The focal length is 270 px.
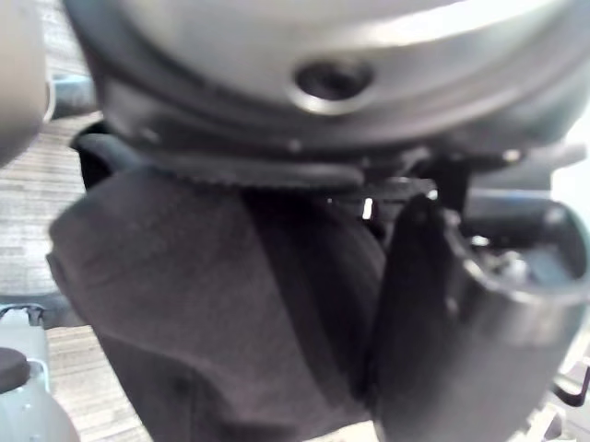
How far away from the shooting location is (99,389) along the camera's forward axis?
687 mm

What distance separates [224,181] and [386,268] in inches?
1.91

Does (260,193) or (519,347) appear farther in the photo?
(260,193)

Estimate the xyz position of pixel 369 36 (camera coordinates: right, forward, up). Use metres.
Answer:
(0.010, 0.043, 0.031)

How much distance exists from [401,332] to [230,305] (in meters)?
0.04

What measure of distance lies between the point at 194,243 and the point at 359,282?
0.05 meters

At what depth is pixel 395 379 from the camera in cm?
7.3

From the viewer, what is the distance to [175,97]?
0.164ft

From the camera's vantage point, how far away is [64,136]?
1.708 ft

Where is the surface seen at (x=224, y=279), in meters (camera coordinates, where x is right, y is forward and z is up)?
(-0.022, 0.074, -0.012)

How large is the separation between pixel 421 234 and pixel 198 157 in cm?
5.3

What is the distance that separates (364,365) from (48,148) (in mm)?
689

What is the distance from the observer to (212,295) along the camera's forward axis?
7.4 centimetres

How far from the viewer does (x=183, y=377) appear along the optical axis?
79mm

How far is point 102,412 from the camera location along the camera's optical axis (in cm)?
71.0

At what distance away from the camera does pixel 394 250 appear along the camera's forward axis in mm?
70

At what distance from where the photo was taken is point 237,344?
0.244 feet

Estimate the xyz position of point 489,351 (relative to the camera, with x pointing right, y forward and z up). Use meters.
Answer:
(0.033, 0.050, -0.021)
